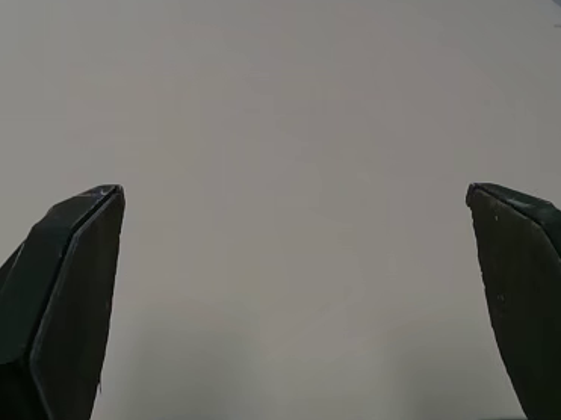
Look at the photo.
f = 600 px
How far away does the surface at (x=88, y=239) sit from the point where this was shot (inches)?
4.0 inches
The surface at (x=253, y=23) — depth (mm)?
349 millimeters
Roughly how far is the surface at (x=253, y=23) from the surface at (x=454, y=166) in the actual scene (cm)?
15.1 centimeters
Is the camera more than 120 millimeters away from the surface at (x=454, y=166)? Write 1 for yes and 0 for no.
1
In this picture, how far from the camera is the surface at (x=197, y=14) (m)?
0.347 meters
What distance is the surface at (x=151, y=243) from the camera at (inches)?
8.2 inches
